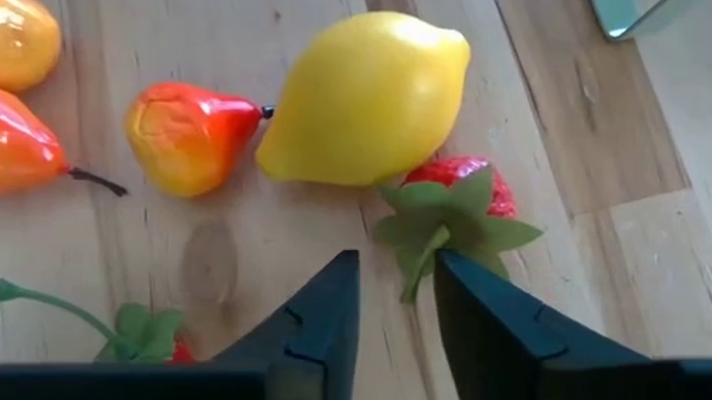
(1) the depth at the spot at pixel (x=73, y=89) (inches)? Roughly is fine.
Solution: 6 in
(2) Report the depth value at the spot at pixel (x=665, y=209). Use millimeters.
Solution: 141 mm
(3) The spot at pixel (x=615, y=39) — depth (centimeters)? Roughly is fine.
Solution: 15 cm
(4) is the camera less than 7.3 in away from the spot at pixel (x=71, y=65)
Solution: yep
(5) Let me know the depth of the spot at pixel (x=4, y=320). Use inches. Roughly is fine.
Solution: 5 in
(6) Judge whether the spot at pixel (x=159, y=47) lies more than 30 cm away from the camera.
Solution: nope
